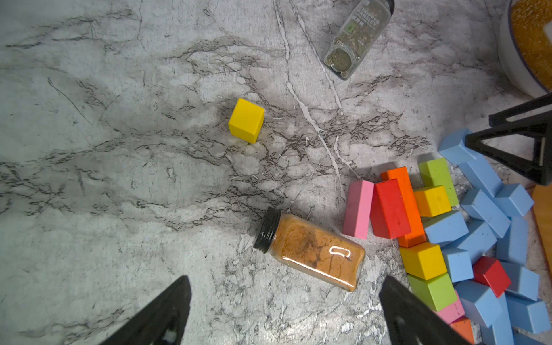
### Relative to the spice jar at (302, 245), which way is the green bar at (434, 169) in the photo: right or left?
right

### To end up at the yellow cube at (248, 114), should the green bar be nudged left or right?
left

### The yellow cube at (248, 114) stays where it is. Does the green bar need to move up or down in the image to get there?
up

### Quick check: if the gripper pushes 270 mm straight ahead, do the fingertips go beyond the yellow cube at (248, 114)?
yes

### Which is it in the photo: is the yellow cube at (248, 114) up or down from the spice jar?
up

